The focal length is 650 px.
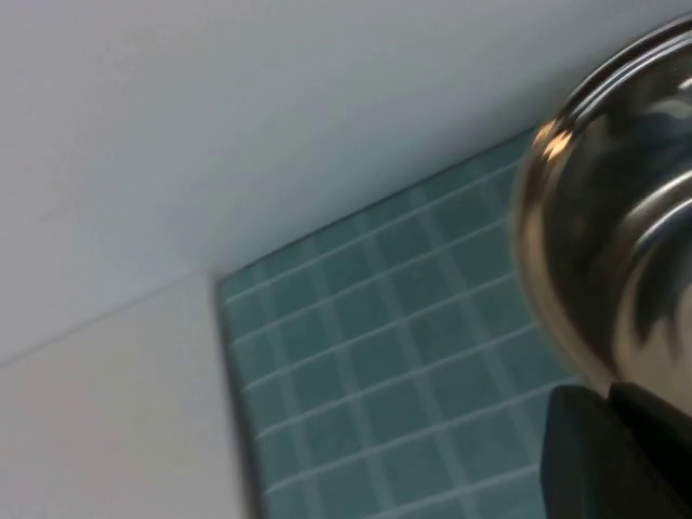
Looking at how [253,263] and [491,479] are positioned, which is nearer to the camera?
[491,479]

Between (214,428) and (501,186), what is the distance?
278mm

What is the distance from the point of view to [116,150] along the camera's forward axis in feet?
1.367

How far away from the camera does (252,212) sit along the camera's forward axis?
48.5cm

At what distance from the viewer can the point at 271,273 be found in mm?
542

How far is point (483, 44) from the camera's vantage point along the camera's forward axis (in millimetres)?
404

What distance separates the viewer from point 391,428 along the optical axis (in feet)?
1.387

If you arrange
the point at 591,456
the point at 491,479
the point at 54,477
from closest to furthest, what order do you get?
the point at 591,456
the point at 491,479
the point at 54,477

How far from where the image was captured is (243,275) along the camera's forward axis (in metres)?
0.555

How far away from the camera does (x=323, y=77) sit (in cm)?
40.1

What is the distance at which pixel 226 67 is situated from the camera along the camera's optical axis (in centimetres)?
38.5

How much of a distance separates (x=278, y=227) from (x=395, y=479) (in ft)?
0.683

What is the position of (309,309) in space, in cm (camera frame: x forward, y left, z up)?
(50.4, 2.5, -3.2)

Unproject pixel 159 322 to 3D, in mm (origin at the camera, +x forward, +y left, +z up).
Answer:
(570, 159, -48)

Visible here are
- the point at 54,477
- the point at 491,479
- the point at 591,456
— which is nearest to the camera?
the point at 591,456

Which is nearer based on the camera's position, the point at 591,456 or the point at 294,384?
the point at 591,456

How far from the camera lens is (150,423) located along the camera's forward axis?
52.0cm

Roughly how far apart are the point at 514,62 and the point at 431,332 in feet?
0.603

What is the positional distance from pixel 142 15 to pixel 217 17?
0.130 feet

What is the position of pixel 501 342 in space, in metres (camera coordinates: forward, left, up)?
(0.419, -0.102, -0.047)

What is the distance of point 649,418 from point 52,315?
53.2 cm

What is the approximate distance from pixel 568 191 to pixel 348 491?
0.742 feet

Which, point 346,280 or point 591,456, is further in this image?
point 346,280
